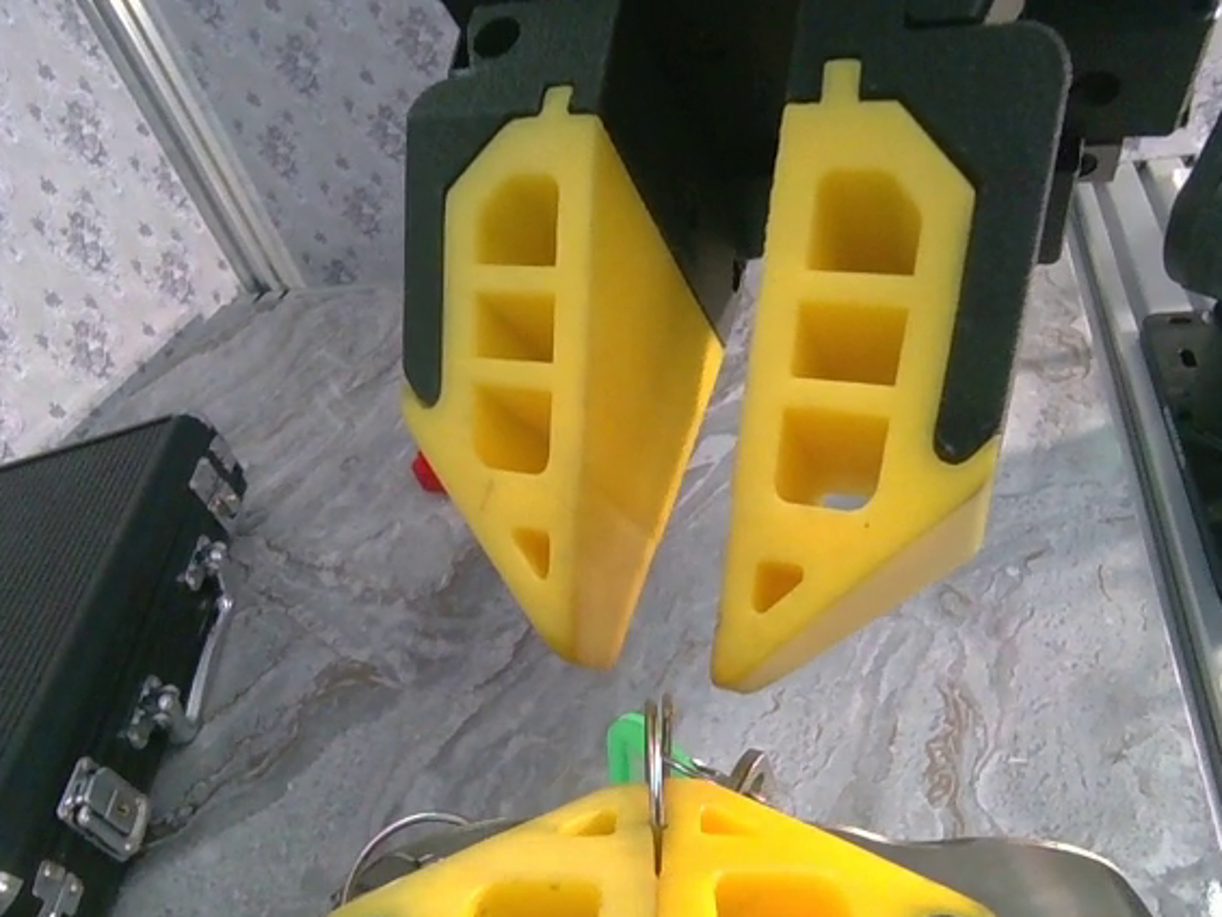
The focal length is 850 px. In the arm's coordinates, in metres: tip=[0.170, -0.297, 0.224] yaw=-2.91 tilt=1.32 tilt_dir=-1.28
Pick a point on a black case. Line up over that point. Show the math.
Black case: pixel (83, 593)
Spot straight below the gripper: below the image
Gap right in the image ≈ -0.292 m
Gap up in the image ≈ 0.217 m
Image right, in the arm's axes = (cos(yaw), sin(yaw)) = (cos(-2.91), sin(-2.91)) = (-0.973, -0.230)
Image up, in the arm's axes = (-sin(yaw), cos(yaw)) = (0.230, -0.973)
Move = gap right × image right + gap up × image up = -0.292 × (-0.973, -0.230) + 0.217 × (0.230, -0.973) = (0.334, -0.144) m
New position = tip + move = (0.170, -0.297) + (0.334, -0.144) = (0.504, -0.441) m
Length of the move = √(0.334² + (-0.144)²) = 0.364 m
Already lined up (within 0.02 m)? 0.364 ≥ 0.02, so no
